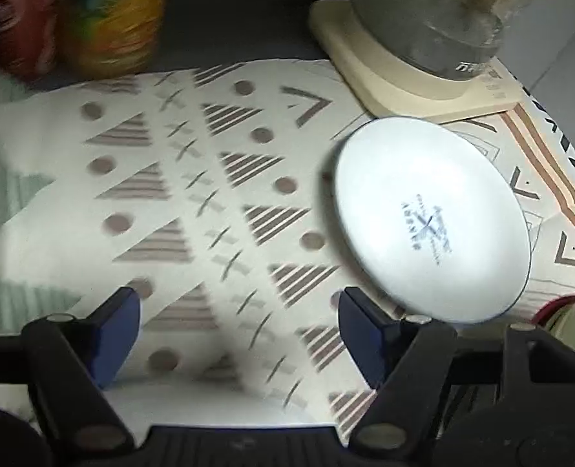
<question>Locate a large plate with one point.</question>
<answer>(221, 407)</answer>
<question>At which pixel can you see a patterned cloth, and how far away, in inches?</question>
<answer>(182, 203), 12.3 inches</answer>
